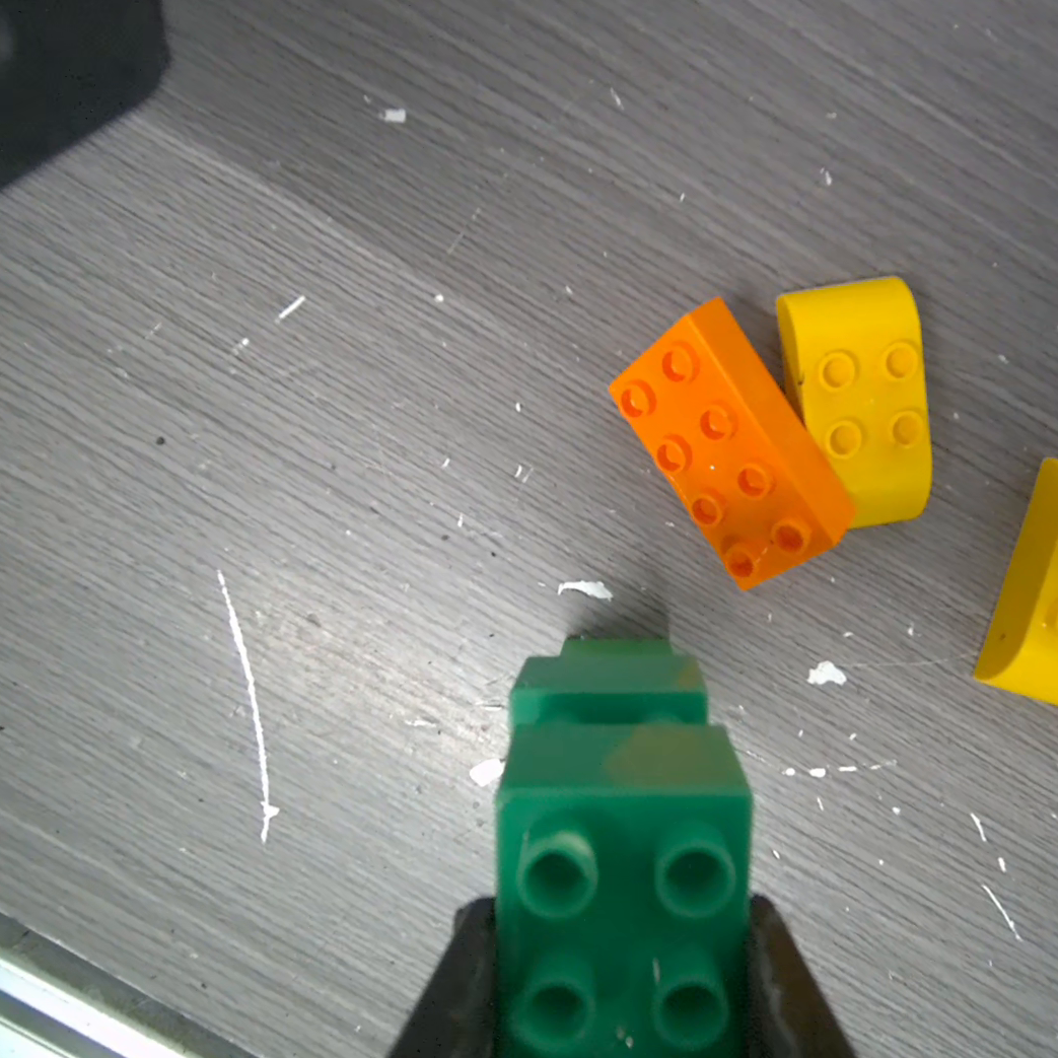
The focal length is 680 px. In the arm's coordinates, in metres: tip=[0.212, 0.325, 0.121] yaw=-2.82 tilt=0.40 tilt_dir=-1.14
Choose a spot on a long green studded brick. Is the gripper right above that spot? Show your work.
Long green studded brick: pixel (625, 799)
Where the gripper would land: (631, 930)
Error right in the image ≈ -0.001 m
Error up in the image ≈ 0.023 m
Image right, in the arm's axes = (cos(yaw), sin(yaw)) = (cos(-2.82), sin(-2.82)) = (-0.949, -0.316)
Image up, in the arm's axes = (-sin(yaw), cos(yaw)) = (0.316, -0.949)
Move = error right * image right + error up * image up = -0.001 * (-0.949, -0.316) + 0.023 * (0.316, -0.949) = (0.008, -0.022) m
Target = tip + move = (0.212, 0.325) + (0.008, -0.022) = (0.220, 0.303) m
Distance to move = sqrt(0.008^2 + (-0.022)^2) = 0.023 m
Lined up (within 0.02 m)? 0.023 >= 0.02, so no
